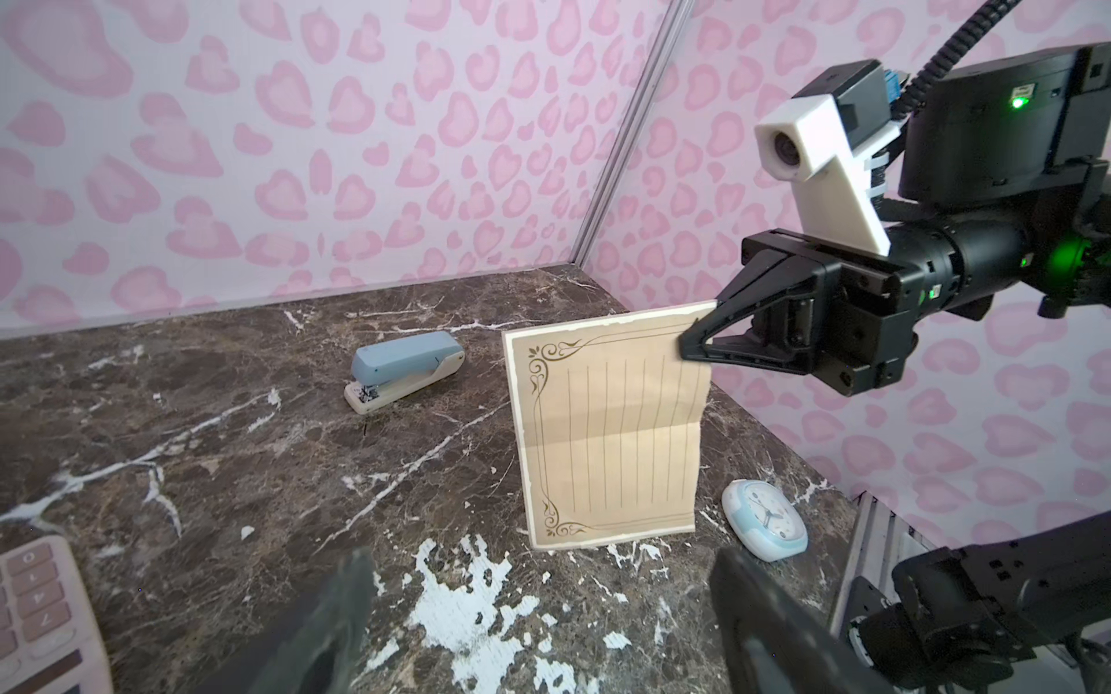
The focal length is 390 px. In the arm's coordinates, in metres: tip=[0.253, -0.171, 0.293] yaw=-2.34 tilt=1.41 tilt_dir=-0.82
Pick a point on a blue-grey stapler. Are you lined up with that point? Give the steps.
Blue-grey stapler: pixel (395, 367)
Spot straight below the gripper: below the picture
Offset right in the picture ≈ -0.093 m
Offset up in the picture ≈ 0.303 m
Picture right, in the arm's axes = (cos(yaw), sin(yaw)) = (cos(-2.34), sin(-2.34)) = (-0.696, -0.718)
Picture up, in the arm's axes = (-sin(yaw), cos(yaw)) = (0.718, -0.696)
Move = offset right × picture right + offset up × picture up = -0.093 × (-0.696, -0.718) + 0.303 × (0.718, -0.696) = (0.282, -0.144) m
Target = tip + move = (0.253, -0.171) + (0.282, -0.144) = (0.535, -0.315) m
Distance to move = √(0.282² + (-0.144)²) = 0.317 m
Lined up (within 0.02 m)? 0.317 ≥ 0.02, so no
